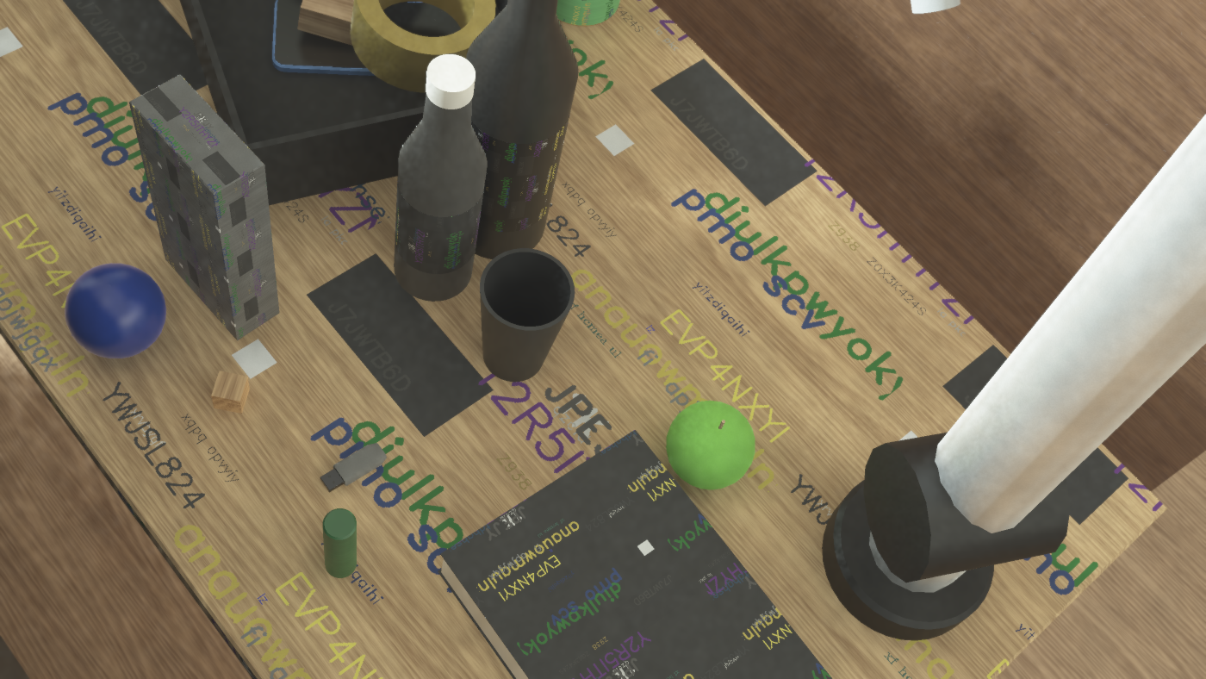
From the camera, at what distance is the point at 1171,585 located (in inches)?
79.44

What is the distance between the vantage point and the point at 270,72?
3.608ft

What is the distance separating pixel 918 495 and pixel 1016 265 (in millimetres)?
681

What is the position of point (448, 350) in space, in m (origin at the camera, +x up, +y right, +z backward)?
(-0.008, -0.115, -1.007)

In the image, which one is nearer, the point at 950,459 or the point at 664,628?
the point at 950,459

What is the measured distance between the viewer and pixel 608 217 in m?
1.09

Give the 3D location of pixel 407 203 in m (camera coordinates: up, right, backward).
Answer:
(0.093, -0.134, -0.927)

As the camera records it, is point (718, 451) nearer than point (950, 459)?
No

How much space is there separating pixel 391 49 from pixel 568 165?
6.70 inches

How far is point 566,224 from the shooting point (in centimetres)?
107.8

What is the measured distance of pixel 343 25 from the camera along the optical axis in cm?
109.3

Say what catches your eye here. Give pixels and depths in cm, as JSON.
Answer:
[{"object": "cylinder", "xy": [339, 543], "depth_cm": 85.2}, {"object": "box", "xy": [208, 204], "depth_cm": 84.1}]

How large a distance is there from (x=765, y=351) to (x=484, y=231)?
0.24 meters

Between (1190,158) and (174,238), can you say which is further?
(174,238)

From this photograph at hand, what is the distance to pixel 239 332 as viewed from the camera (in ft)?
3.20

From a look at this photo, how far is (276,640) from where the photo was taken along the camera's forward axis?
0.89m

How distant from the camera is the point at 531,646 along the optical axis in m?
0.87

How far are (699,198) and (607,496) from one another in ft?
0.97
